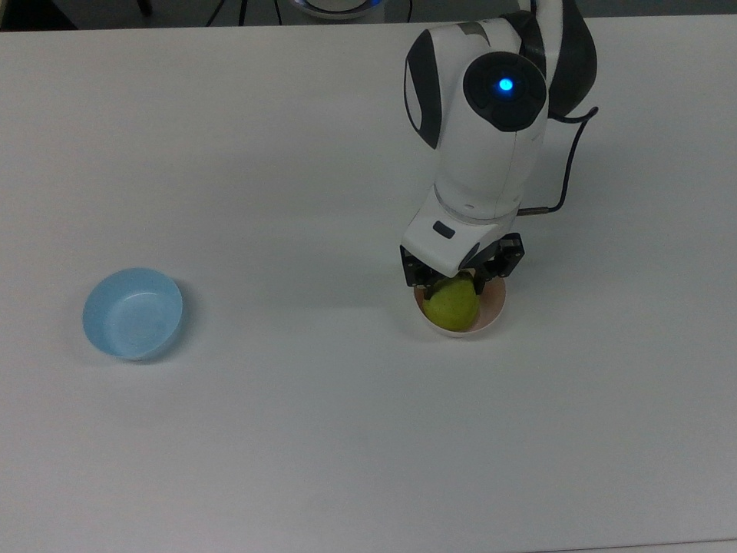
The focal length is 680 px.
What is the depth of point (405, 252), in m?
0.765
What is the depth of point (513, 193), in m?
0.623
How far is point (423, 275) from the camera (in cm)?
80.8
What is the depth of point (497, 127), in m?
0.541
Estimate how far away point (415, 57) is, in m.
0.621
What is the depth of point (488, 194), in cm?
60.8
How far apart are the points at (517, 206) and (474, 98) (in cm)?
14.2
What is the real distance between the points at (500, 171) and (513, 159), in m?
0.016
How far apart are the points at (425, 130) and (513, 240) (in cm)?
20.6
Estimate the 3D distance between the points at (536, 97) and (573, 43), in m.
0.112
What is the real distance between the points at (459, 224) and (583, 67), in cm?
18.1
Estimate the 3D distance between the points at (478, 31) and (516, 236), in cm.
24.7
